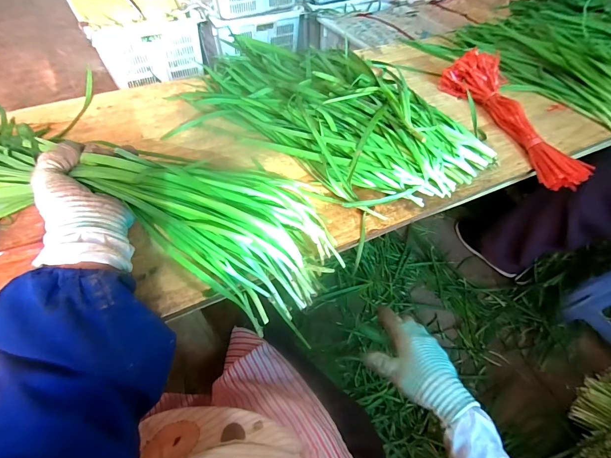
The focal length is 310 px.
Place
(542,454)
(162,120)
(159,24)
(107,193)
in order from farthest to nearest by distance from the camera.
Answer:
1. (159,24)
2. (542,454)
3. (162,120)
4. (107,193)

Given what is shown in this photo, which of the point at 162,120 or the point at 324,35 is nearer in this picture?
the point at 162,120

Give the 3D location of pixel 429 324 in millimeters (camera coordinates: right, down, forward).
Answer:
(396, 305, 975)

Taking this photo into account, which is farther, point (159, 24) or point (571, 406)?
point (159, 24)

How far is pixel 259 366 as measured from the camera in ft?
1.57

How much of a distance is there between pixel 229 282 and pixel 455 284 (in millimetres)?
940

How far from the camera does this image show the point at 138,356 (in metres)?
0.25

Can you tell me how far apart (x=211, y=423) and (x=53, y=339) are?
259 mm

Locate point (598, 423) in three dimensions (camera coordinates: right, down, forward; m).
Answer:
(0.713, 0.475, 0.732)

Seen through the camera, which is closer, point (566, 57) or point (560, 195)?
point (566, 57)

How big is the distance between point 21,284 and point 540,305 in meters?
1.25

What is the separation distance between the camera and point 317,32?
1.66 m

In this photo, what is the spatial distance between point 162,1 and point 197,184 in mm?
1680

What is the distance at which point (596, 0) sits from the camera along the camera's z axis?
77.8 centimetres

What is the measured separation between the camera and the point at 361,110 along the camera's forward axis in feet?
1.41

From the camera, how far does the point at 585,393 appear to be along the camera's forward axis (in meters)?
0.76

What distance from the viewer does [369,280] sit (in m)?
1.04

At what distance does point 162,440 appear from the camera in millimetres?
395

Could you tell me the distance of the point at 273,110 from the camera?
19.31 inches

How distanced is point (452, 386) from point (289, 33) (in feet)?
5.73

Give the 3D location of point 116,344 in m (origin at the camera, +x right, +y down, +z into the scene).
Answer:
(-0.148, 0.091, 0.243)

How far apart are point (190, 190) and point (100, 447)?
218mm

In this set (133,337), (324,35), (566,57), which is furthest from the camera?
(324,35)
